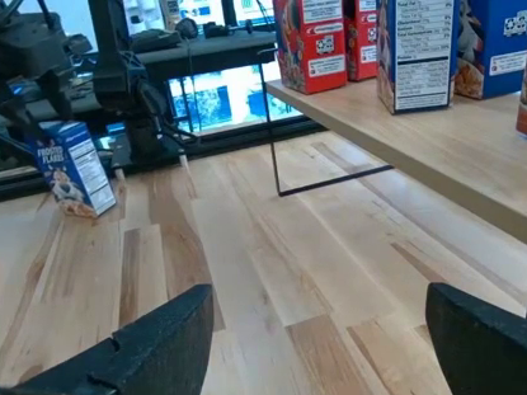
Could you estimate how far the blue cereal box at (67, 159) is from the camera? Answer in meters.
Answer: Its depth is about 0.527 m.
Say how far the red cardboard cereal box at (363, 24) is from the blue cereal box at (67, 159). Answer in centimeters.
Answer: About 39.5 cm apart.
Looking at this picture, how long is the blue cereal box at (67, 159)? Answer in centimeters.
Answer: It's 13.2 cm long.
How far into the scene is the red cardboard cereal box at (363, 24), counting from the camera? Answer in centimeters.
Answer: Maybe 38.5 cm.
